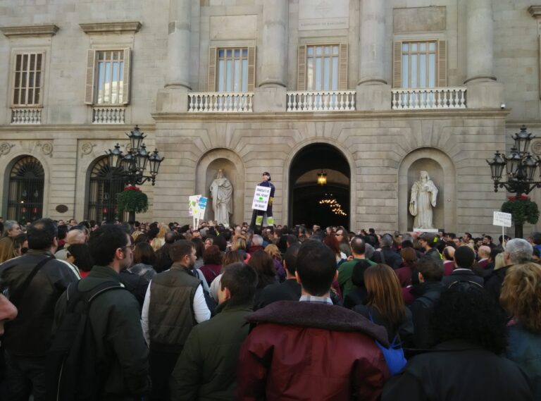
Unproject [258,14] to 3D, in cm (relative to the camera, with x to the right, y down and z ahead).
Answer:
(-60, -962, 2438)

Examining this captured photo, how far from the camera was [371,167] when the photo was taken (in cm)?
2145

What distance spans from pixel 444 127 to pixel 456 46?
472cm

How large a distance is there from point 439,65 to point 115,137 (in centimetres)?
1720

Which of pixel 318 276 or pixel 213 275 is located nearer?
pixel 318 276

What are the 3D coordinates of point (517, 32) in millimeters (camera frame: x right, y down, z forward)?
(11985, -8138, 22875)

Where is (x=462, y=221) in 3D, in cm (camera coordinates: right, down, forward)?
(840, 92, 2061)

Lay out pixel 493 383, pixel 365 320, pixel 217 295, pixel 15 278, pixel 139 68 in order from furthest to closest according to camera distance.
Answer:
pixel 139 68 → pixel 217 295 → pixel 15 278 → pixel 365 320 → pixel 493 383

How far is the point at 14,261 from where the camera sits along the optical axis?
4.71 metres

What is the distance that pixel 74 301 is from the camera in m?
3.60

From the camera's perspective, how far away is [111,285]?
12.0 ft

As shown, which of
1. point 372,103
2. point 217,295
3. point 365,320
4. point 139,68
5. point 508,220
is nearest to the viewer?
point 365,320

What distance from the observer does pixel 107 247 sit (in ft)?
12.9

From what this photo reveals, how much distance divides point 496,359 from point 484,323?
7.2 inches

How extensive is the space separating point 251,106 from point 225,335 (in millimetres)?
20170

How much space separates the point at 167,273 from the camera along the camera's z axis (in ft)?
16.0

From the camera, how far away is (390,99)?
2166cm

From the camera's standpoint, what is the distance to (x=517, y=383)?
2.38 metres

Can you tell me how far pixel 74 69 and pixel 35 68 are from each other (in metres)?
2.32

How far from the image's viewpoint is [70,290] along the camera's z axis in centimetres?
378

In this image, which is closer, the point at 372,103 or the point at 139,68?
the point at 372,103

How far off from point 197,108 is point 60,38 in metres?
10.1

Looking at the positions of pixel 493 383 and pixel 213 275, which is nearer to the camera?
pixel 493 383
